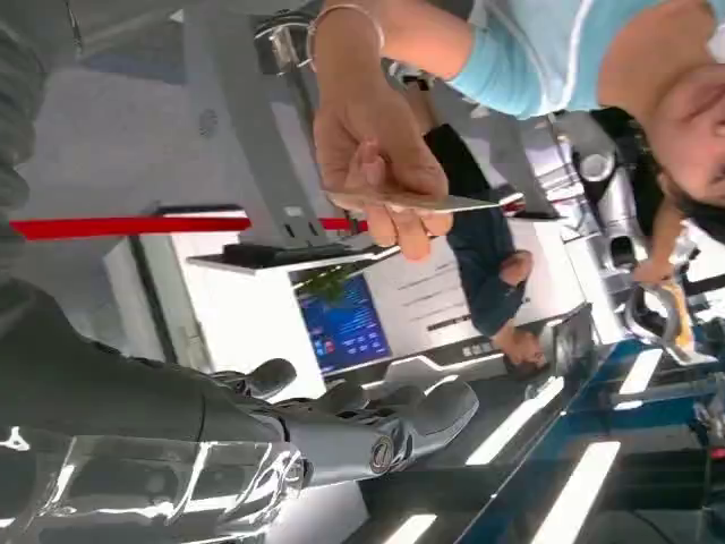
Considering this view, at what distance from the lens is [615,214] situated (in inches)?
71.15

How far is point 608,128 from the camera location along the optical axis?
178.0 cm

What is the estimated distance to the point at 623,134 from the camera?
5.835 ft

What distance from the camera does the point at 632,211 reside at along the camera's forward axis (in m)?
1.80
